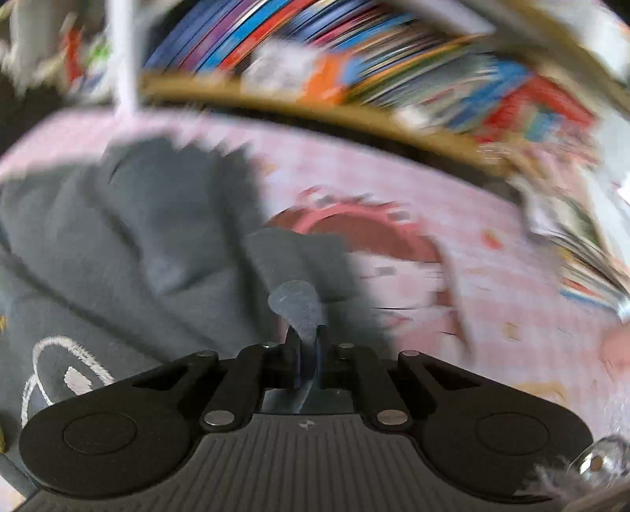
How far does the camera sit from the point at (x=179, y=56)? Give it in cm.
That's 38.0 centimeters.
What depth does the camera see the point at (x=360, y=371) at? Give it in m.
About 0.076 meters from the camera.
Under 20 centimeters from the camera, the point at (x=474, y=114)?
No
